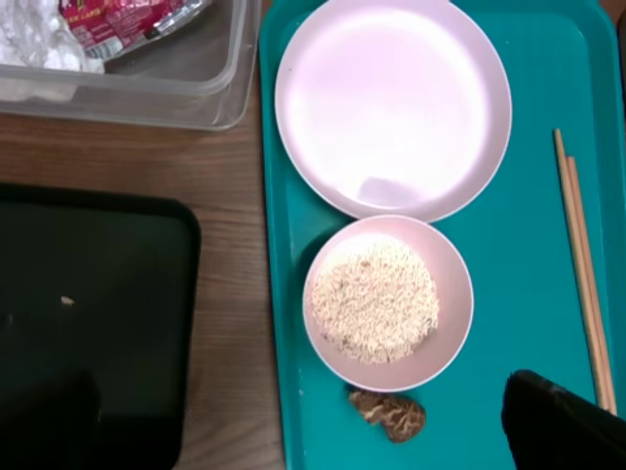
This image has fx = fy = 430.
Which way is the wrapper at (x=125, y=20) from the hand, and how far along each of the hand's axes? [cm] 11.9 to the left; 7.8 up; 24.7 forward
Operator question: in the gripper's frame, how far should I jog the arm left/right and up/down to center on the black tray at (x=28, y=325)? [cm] 19.7 to the left; 11.8 down
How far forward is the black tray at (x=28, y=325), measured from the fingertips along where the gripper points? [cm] 17.1
